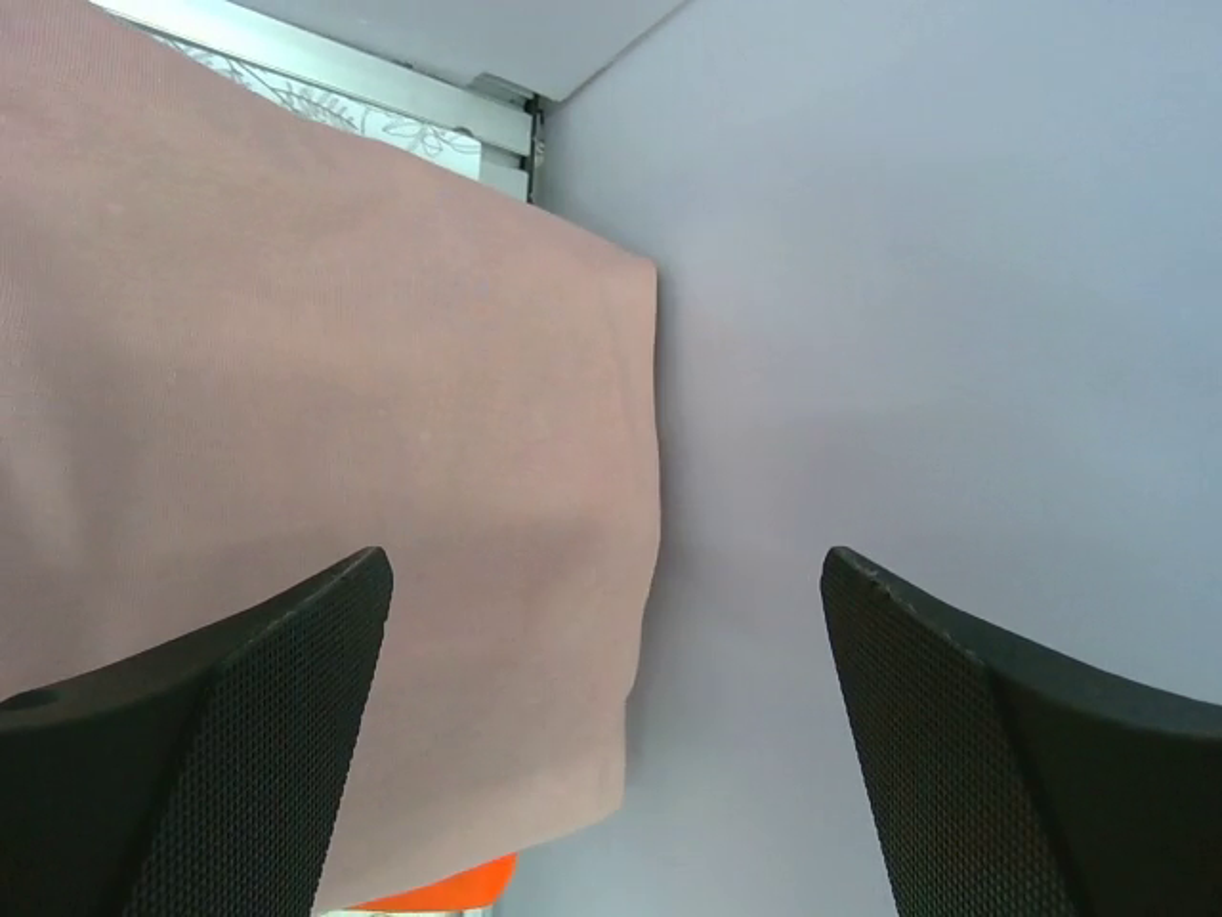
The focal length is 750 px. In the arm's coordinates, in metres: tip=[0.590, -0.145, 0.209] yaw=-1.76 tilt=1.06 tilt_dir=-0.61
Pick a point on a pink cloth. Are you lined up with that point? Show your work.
Pink cloth: at (291, 344)
Spot straight below the gripper: (442, 545)
Offset right in the image ~ -0.044 m
Offset up in the image ~ 0.053 m
Image right, in the arm's axes = (cos(yaw), sin(yaw)) = (cos(-1.76), sin(-1.76)) = (-0.188, -0.982)
Image up, in the arm's axes = (-sin(yaw), cos(yaw)) = (0.982, -0.188)
Move = offset right * image right + offset up * image up = -0.044 * (-0.188, -0.982) + 0.053 * (0.982, -0.188) = (0.060, 0.033) m
Target = tip + move = (0.590, -0.145) + (0.060, 0.033) = (0.650, -0.112) m
Distance to move = sqrt(0.060**2 + 0.033**2) = 0.068 m
Lined up (within 0.02 m)? 0.068 >= 0.02, so no
